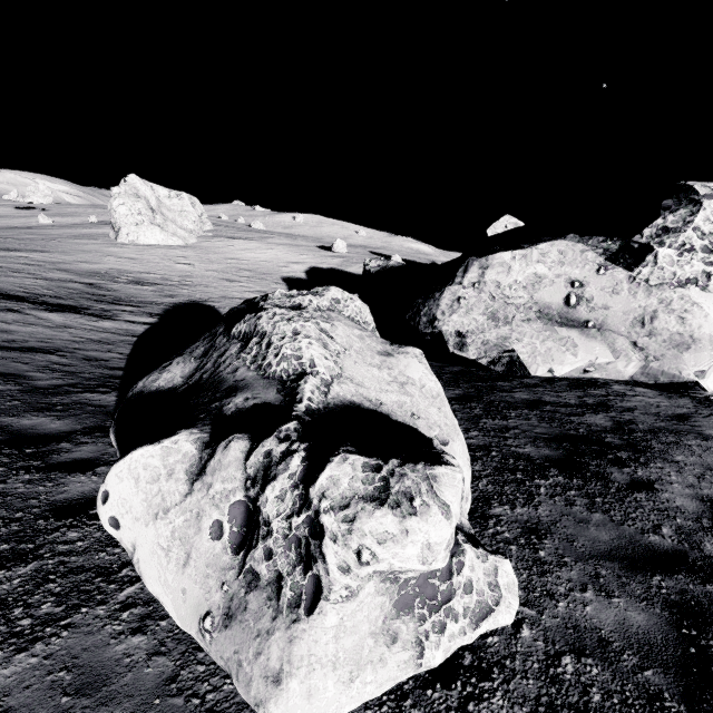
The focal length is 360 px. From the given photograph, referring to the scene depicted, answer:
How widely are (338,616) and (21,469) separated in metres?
4.88

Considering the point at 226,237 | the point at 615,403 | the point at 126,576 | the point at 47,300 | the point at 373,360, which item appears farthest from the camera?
the point at 226,237

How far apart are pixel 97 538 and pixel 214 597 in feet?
6.52

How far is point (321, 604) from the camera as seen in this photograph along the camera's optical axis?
2152 millimetres

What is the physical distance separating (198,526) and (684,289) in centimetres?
1480

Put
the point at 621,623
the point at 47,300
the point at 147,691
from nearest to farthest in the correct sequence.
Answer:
the point at 147,691 → the point at 621,623 → the point at 47,300

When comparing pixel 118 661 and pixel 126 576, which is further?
pixel 126 576

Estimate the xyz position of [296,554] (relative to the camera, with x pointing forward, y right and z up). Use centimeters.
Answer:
(232, -39, -128)

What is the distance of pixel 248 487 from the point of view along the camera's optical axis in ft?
8.71

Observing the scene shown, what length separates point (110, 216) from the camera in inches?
1580

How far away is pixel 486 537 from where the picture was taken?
4551 millimetres

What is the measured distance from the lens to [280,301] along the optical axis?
6117 mm

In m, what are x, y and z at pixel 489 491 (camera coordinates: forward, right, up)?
(5.68, 2.12, -2.16)

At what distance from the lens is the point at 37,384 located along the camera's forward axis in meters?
7.69

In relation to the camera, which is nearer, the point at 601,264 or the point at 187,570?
the point at 187,570

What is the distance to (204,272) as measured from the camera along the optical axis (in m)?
32.2

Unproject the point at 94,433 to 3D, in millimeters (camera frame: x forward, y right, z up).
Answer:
(5793, -4263, -1258)

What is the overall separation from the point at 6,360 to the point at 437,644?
11.5 meters

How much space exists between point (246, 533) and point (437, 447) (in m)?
1.56

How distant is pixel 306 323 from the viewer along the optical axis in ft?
15.1

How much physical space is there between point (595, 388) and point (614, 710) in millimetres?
13162

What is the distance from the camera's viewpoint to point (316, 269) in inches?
1560

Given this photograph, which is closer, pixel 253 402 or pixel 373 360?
pixel 253 402
